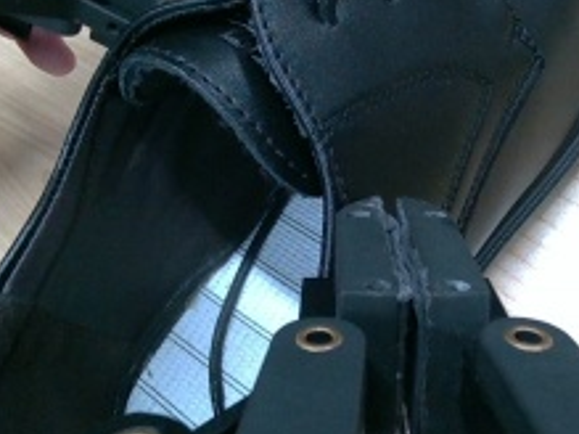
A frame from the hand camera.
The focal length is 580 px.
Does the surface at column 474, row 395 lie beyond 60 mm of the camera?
Yes.
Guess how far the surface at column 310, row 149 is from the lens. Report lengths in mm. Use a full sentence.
Relative to the camera, the surface at column 310, row 149 sits at a depth of 105 mm.
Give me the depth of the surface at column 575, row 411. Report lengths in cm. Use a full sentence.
Measured from the camera, the surface at column 575, row 411 is 5.8 cm away.
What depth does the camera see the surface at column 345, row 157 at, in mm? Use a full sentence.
From where the picture was taken, the surface at column 345, row 157 is about 106 mm away.
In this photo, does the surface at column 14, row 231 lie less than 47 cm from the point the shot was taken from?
Yes.
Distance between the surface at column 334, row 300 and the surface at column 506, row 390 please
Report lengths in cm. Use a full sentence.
The 3D distance between the surface at column 334, row 300 and the surface at column 506, row 390 comes to 3.0 cm.
